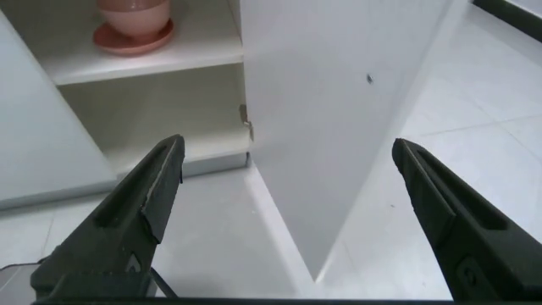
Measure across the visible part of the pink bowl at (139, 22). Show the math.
Real span ≈ 11.7 cm
Endpoints: (112, 26), (169, 18)
Span in the image = √((169 - 112)² + (26 - 18)²) = 58 px
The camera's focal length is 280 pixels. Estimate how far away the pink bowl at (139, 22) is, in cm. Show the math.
Depth = focal length × real span / span in the image = 280 × 11.7 / 58 = 56.5 cm
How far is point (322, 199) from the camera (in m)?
0.452
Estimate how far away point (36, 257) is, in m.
0.711
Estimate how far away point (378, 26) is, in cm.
23.4
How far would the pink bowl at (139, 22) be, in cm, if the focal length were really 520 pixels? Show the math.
Depth = focal length × real span / span in the image = 520 × 11.7 / 58 = 104.9 cm
